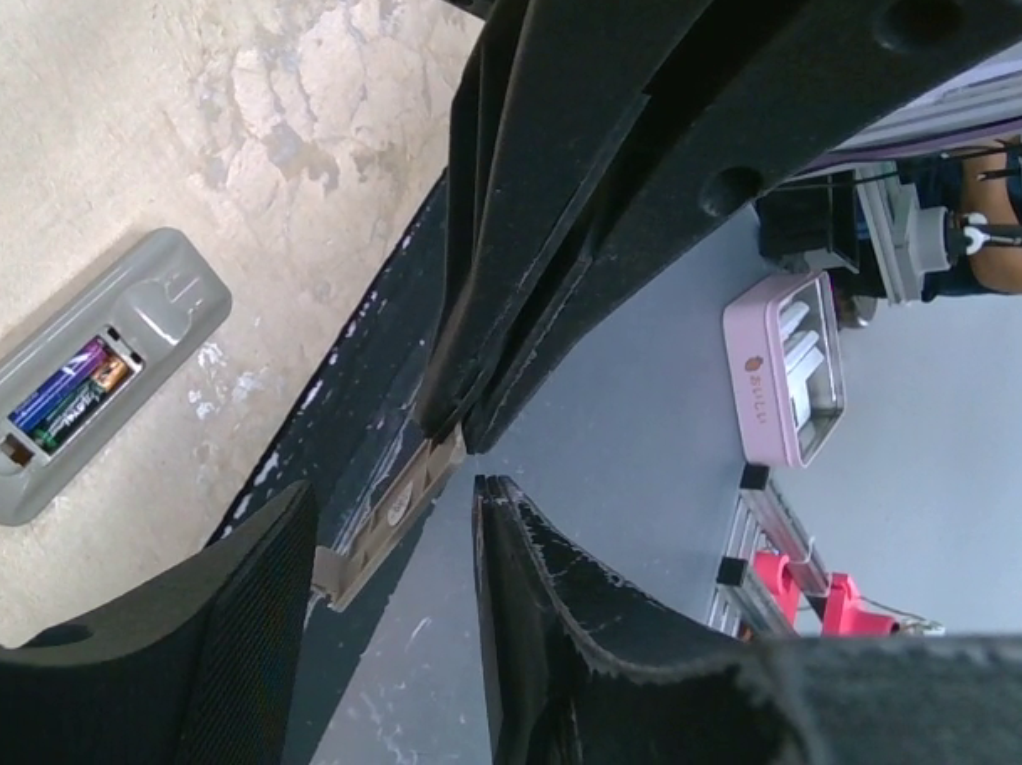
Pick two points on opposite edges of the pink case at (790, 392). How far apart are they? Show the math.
Real span ≈ 21.1 cm
Opposite edges: (771, 277), (803, 464)
Span in the image = √((803 - 771)² + (464 - 277)²) = 190 px
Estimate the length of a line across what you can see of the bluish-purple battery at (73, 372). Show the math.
Real span ≈ 4.3 cm
Opposite edges: (17, 425), (104, 344)
Span in the image = √((104 - 17)² + (425 - 344)²) = 119 px
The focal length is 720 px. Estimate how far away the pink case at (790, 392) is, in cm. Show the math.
Distance = focal length · real span / span in the image = 720 · 21.1 / 190 = 80.0 cm
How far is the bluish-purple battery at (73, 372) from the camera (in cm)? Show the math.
Distance = focal length · real span / span in the image = 720 · 4.3 / 119 = 26.0 cm
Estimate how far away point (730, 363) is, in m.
0.778
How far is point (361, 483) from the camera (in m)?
0.397
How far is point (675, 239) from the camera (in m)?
0.117
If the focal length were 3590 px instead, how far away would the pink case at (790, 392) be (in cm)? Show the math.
Distance = focal length · real span / span in the image = 3590 · 21.1 / 190 = 398.7 cm
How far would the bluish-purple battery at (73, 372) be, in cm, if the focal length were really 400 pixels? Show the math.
Distance = focal length · real span / span in the image = 400 · 4.3 / 119 = 14.5 cm
